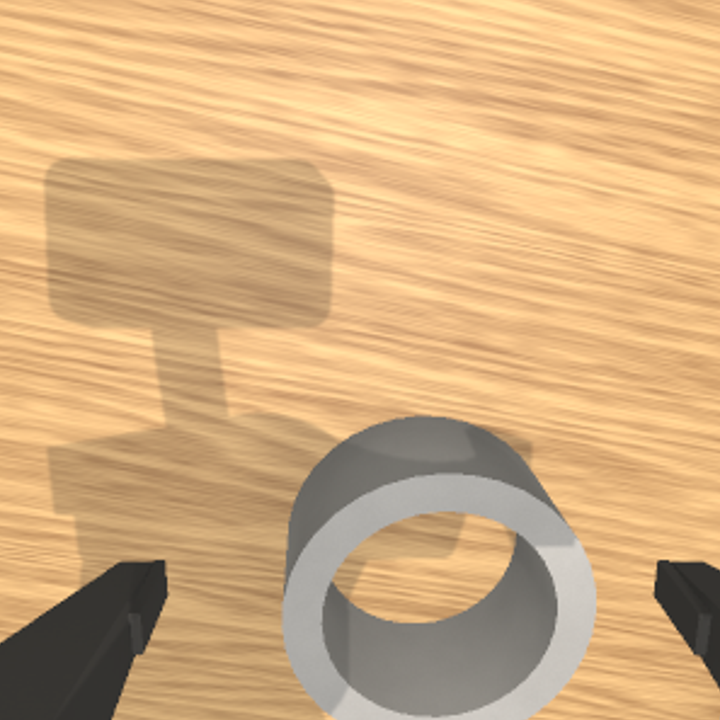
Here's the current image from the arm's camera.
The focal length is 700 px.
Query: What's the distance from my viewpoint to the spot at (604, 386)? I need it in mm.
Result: Roughly 260 mm.
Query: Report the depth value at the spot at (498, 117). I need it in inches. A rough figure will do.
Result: Its depth is about 9 in.
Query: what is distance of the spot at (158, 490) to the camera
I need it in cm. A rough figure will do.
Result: 26 cm.
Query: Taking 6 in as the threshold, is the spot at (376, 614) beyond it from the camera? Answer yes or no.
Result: Yes
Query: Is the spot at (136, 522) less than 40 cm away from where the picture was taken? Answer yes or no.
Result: Yes
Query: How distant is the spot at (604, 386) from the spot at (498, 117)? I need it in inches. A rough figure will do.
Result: 4 in or so.
